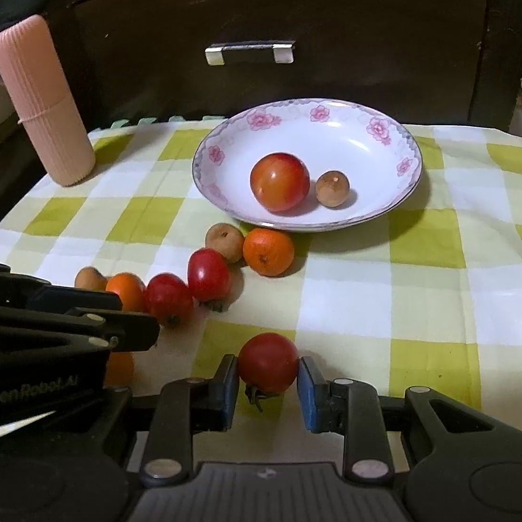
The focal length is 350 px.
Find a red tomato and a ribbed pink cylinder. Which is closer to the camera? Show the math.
Red tomato: at (280, 179), depth ≈ 23.8 cm
Ribbed pink cylinder: at (25, 55), depth ≈ 21.0 cm
Depths: 21.0 < 23.8
Answer: ribbed pink cylinder
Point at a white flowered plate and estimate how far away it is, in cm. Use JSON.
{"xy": [356, 140], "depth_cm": 30.5}
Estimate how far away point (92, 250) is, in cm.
27.2
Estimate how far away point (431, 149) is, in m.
0.297
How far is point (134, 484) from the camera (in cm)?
5.2
